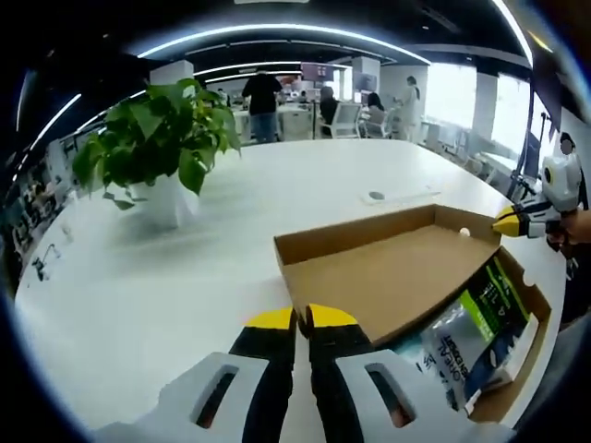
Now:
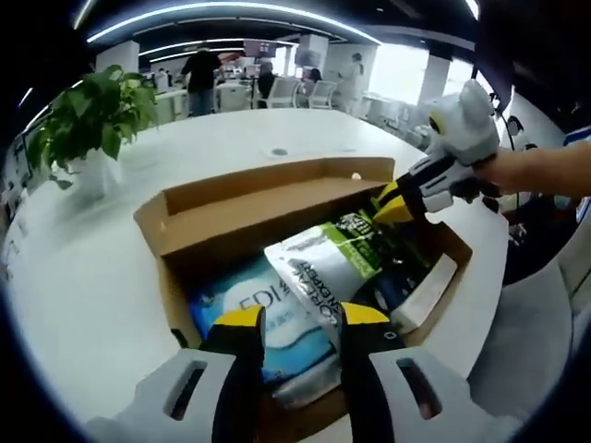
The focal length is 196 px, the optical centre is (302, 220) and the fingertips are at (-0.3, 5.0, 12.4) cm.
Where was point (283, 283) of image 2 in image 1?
[428, 359]
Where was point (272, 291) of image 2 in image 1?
[417, 365]
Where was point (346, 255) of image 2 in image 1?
[476, 323]
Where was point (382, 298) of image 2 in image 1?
[494, 357]
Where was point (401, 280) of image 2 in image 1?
[508, 338]
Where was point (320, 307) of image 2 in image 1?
[453, 373]
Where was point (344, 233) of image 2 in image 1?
[477, 300]
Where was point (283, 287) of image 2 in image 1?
[426, 362]
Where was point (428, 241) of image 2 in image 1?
[526, 301]
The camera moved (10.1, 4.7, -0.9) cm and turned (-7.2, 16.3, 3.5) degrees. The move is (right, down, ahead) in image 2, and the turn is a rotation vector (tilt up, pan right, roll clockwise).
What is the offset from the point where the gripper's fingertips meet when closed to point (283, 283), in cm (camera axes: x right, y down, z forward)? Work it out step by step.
Same point in image 1: (428, 359)
Lens distortion: too large to triangulate
Depth ≈ 17.2 cm
Right of the camera ≈ -1.8 cm
Down from the camera ≈ 5.8 cm
Offset = (right, down, depth) − fingertips = (-1.8, 5.8, 17.2) − (-0.3, 5.0, 12.4) = (-1.5, 0.8, 4.8) cm
Would closing now pinch that exact spot? no
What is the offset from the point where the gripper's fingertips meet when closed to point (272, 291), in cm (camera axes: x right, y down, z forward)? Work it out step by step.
Same point in image 1: (417, 365)
Lens distortion: too large to triangulate
Depth ≈ 16.7 cm
Right of the camera ≈ -2.7 cm
Down from the camera ≈ 6.4 cm
Offset = (right, down, depth) − fingertips = (-2.7, 6.4, 16.7) − (-0.3, 5.0, 12.4) = (-2.4, 1.4, 4.3) cm
Would closing now pinch that exact spot? no
